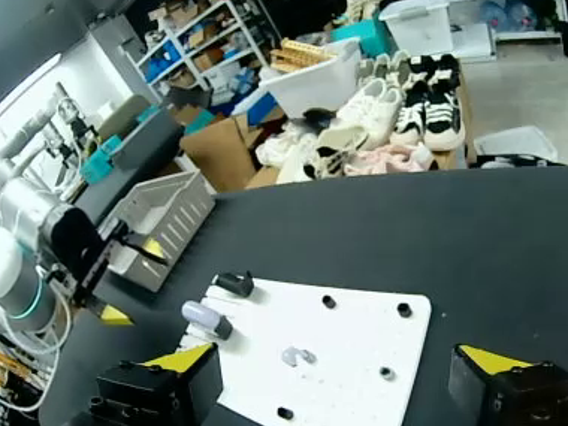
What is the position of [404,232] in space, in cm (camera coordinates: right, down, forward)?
(13.4, 2.1, 33.4)

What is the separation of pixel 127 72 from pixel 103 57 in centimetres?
52.3

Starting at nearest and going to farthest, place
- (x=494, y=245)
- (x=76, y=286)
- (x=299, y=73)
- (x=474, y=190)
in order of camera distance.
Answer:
(x=494, y=245) < (x=474, y=190) < (x=76, y=286) < (x=299, y=73)

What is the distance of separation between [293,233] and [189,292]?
192 millimetres

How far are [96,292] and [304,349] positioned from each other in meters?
0.65

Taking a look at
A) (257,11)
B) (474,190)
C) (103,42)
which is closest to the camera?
(474,190)

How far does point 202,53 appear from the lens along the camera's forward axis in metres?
3.70

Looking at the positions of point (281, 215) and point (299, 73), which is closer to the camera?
point (281, 215)

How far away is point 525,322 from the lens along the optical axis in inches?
7.61

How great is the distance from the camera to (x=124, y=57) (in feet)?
14.04

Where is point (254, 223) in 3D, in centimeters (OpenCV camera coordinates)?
(-4.7, 1.6, 50.4)

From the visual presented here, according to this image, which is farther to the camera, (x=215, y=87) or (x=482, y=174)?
(x=215, y=87)

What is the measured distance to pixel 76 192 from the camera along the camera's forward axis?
2696mm

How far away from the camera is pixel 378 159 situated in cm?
73.4

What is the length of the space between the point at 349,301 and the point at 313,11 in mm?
3855

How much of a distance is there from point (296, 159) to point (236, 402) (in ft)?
2.75

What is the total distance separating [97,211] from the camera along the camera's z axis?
1.33m

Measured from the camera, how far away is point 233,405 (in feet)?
0.92

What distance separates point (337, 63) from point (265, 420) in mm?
1144

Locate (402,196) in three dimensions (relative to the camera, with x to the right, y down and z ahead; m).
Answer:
(0.148, -0.022, 0.375)

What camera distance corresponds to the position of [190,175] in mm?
618

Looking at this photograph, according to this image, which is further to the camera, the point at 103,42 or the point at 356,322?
the point at 103,42

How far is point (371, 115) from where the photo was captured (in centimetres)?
91.8
